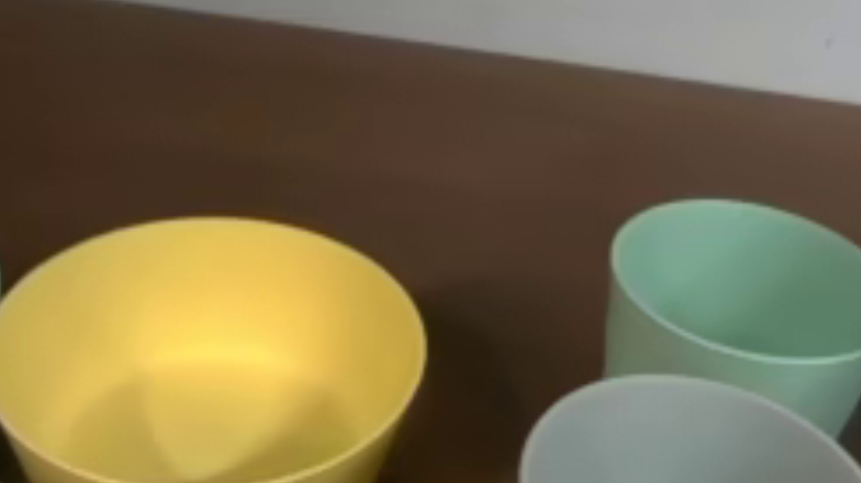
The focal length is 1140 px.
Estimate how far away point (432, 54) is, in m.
0.62
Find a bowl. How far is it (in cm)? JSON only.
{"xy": [204, 348], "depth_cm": 36.9}
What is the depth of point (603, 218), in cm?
48.5
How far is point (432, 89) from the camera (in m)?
0.58
